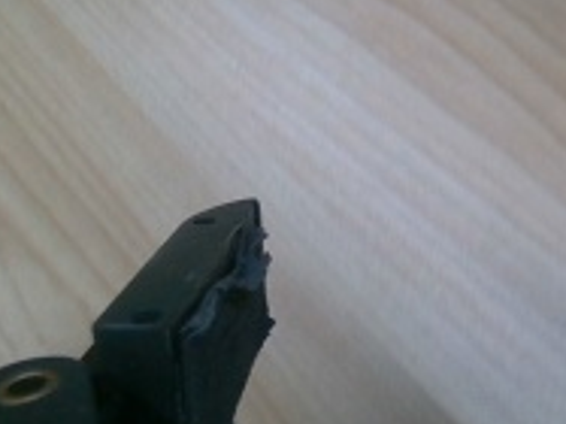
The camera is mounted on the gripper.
What's the 3D distance point (x=473, y=122) to point (x=376, y=355) in cm? -> 6.8 cm.
What's the depth to point (x=473, y=122) in cm? -> 16.6 cm.
is the camera less than 7.6 cm away from point (x=376, y=355) -> No.
